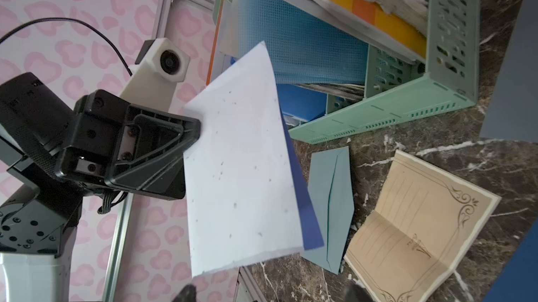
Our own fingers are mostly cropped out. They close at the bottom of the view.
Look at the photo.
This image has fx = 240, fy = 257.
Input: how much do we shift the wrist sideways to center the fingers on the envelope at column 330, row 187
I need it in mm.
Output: right by 119
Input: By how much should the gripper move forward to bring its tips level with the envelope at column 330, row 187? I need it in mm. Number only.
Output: 348
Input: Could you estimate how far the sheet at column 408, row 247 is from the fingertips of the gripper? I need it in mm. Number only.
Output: 292
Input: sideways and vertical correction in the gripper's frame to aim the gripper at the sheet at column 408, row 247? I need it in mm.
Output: right by 182; down by 146
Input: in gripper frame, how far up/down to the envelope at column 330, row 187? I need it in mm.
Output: down by 169
